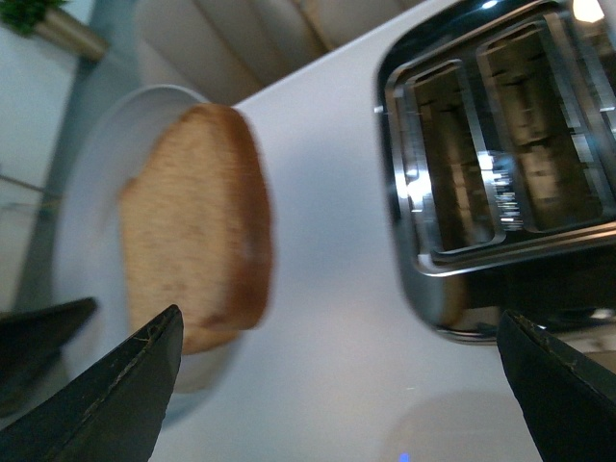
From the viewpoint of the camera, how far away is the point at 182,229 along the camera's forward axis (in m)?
0.19

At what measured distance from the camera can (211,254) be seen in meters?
0.16

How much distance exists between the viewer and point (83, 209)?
0.29 metres

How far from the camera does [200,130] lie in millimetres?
173

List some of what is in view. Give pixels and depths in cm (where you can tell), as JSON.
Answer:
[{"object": "plant", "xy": [38, 20]}, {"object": "plate", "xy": [87, 193], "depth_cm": 28.5}, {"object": "pale chair", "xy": [241, 38], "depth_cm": 84.4}]

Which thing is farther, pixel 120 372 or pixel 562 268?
pixel 562 268

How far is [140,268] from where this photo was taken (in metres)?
0.23

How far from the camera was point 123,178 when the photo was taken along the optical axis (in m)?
0.28

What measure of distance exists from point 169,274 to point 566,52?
0.888 ft

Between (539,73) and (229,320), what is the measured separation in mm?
298

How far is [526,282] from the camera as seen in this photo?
8.28 inches

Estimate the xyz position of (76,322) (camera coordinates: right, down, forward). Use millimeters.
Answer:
(-166, 63, 272)

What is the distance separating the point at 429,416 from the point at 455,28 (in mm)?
360

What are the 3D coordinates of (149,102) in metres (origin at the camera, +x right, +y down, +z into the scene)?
(-0.097, -0.081, 0.233)

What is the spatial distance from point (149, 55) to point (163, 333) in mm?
965

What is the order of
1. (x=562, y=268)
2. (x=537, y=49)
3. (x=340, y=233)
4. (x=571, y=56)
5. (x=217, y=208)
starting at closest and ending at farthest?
1. (x=217, y=208)
2. (x=562, y=268)
3. (x=571, y=56)
4. (x=537, y=49)
5. (x=340, y=233)

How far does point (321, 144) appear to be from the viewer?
59.9 centimetres

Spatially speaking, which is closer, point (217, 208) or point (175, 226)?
point (217, 208)
